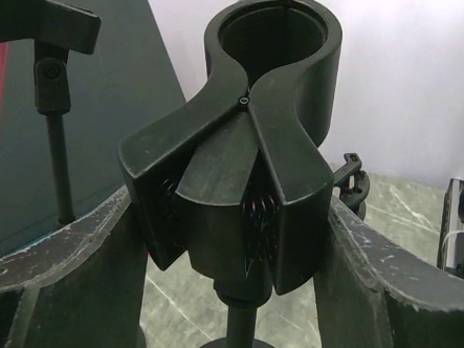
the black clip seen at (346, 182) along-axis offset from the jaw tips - 106 mm
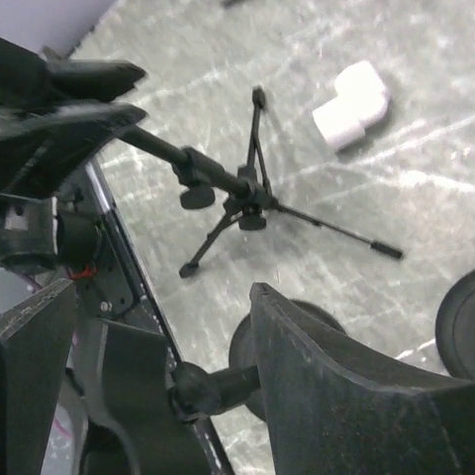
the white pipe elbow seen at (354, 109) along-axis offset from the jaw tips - 210 mm
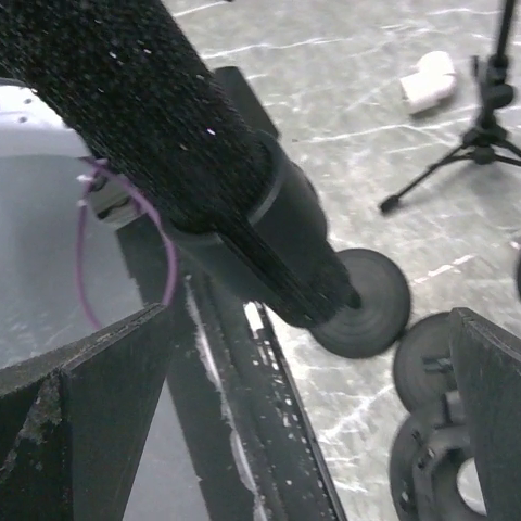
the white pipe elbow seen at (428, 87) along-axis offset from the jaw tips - 369 mm
